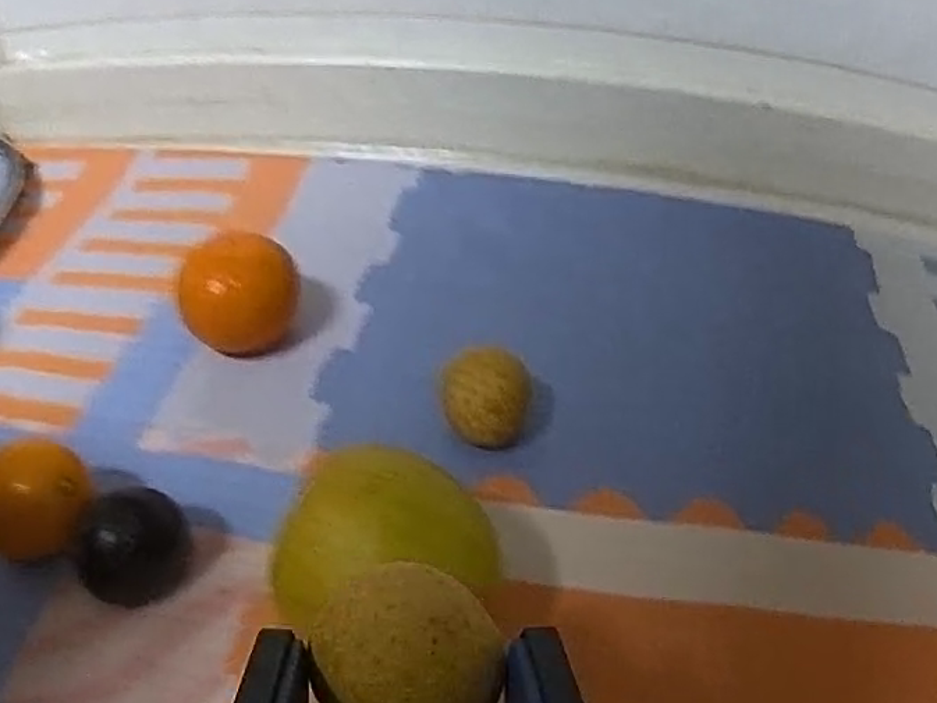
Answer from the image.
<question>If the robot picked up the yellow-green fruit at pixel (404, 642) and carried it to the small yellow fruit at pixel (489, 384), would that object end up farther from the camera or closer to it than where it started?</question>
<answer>farther</answer>
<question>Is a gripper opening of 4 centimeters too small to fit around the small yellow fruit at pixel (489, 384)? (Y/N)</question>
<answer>N</answer>
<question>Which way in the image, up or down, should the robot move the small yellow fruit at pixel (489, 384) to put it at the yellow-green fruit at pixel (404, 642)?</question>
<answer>down</answer>
